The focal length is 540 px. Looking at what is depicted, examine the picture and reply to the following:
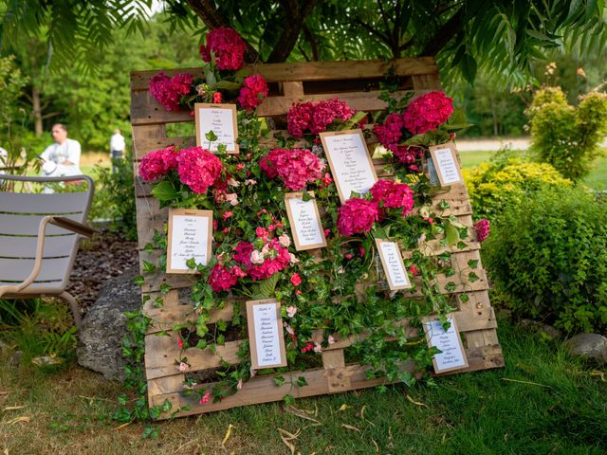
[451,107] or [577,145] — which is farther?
[577,145]

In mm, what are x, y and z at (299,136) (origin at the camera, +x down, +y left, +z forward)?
(-415, 20, 2484)

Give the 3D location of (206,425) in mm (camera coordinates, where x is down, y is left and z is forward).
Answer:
(807, 397, 2211)

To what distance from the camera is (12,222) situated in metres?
3.08

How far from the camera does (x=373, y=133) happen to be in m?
2.61

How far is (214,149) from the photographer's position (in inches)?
91.7

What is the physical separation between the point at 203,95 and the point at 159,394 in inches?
50.8

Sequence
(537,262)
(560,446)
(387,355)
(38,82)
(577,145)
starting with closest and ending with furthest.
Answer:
(560,446)
(387,355)
(537,262)
(577,145)
(38,82)

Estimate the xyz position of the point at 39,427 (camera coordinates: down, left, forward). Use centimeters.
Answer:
(82, 109, 223)

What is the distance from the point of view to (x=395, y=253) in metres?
2.36

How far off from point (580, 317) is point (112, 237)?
3.92m

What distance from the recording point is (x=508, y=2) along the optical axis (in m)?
2.20

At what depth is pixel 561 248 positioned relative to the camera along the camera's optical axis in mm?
2729

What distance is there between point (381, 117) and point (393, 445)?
151 centimetres

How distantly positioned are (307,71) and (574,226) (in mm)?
1565

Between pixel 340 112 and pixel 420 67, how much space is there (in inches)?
21.1

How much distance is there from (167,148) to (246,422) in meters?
1.19

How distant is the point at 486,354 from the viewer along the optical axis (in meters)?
2.53

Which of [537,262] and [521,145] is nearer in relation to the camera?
[537,262]

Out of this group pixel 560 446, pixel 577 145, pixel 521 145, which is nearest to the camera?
pixel 560 446

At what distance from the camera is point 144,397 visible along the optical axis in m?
2.26

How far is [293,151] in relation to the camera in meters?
2.30
